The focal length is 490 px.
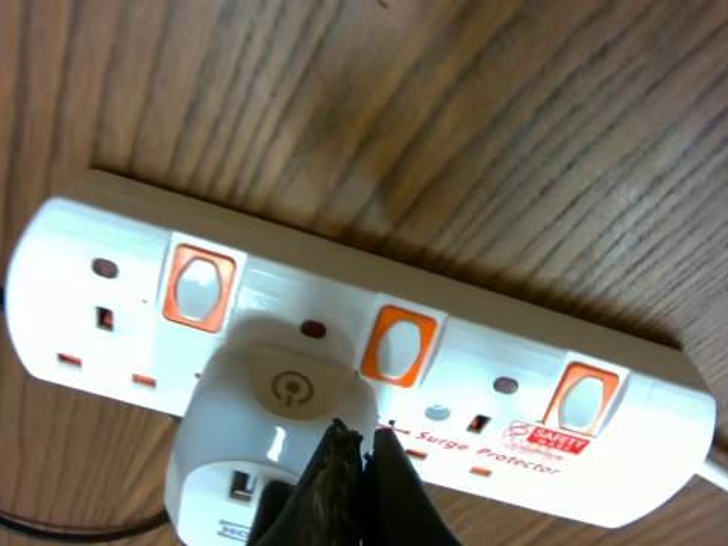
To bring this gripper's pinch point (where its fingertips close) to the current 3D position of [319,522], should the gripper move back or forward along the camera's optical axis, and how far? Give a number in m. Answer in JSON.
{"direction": "back", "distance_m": 0.035}

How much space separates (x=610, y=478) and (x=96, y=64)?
0.612 feet

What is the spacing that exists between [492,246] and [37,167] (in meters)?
0.129

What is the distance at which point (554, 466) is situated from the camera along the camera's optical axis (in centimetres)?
15.2

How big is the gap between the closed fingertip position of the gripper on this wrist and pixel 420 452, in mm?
66

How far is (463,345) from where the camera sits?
0.432ft

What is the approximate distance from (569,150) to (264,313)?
87 millimetres

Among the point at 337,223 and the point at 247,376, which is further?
the point at 337,223

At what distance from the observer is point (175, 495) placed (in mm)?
122

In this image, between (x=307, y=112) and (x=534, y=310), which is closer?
(x=307, y=112)

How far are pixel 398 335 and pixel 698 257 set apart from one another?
0.087 m

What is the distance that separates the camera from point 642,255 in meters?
0.136

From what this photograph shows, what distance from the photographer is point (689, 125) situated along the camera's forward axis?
4.51 inches

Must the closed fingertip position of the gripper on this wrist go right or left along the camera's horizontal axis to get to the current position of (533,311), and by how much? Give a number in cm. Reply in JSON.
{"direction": "right", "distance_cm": 4.8}

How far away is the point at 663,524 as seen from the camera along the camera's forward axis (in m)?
0.211

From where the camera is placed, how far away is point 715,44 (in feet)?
0.344

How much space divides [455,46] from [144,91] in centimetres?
7.6

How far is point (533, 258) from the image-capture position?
0.458 ft

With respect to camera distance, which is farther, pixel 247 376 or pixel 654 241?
pixel 654 241

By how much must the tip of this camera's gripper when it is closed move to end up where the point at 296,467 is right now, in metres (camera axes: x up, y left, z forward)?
(-0.008, 0.016, 0.012)

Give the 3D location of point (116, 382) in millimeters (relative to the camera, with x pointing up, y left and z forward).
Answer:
(-33, 74, 148)

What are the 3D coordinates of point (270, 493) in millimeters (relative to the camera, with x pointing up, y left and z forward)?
(-48, 20, 107)

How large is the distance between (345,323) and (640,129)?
0.087m

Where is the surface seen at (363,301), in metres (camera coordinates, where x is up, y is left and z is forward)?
(-0.007, 0.000, 0.128)

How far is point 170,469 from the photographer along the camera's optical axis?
12.2 centimetres
